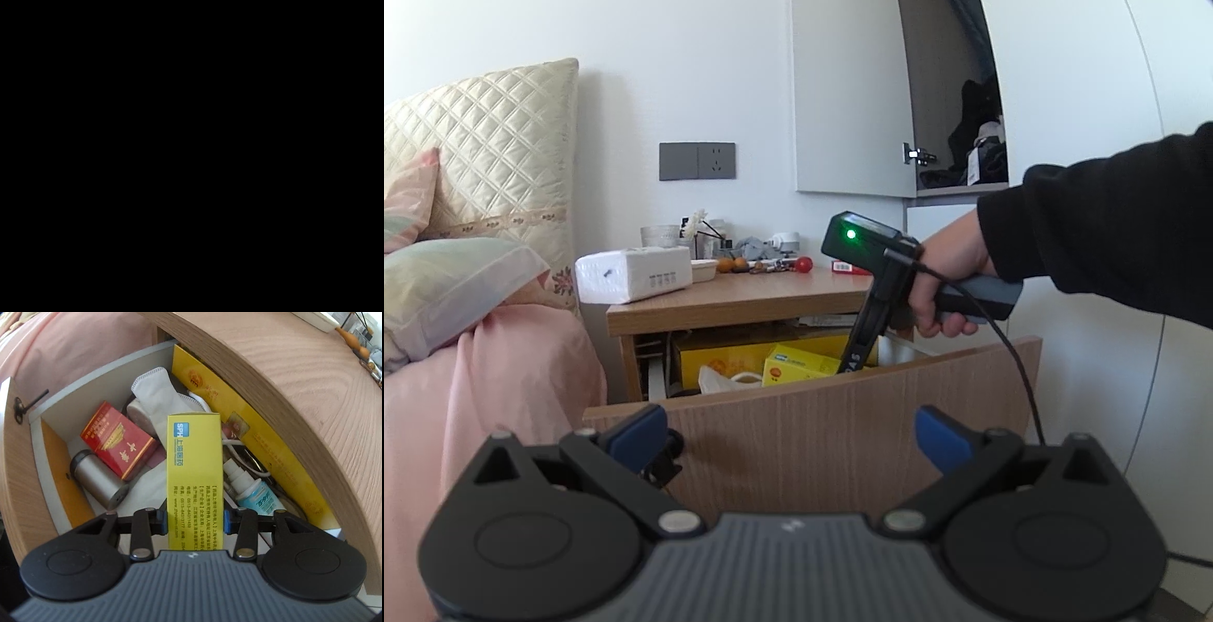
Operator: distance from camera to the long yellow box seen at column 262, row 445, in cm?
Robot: 16.8 cm
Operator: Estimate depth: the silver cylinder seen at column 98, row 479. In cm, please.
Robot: 16.5 cm
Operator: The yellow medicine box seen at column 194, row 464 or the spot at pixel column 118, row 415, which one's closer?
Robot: The yellow medicine box seen at column 194, row 464
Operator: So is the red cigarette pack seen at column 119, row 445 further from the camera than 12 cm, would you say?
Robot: Yes
